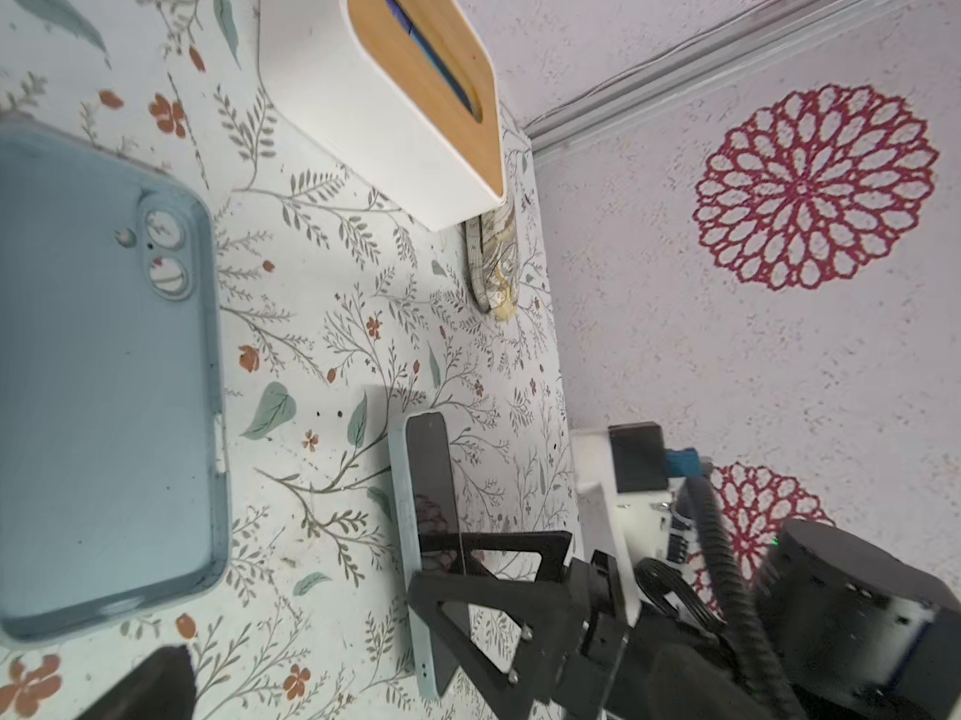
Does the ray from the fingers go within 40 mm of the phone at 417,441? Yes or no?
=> No
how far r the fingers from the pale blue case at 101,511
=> 128 mm
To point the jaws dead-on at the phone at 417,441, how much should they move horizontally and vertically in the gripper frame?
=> 8 mm to the left, 63 mm down
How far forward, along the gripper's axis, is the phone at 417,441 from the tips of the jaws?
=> 182 mm
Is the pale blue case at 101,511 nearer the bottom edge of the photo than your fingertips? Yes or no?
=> No
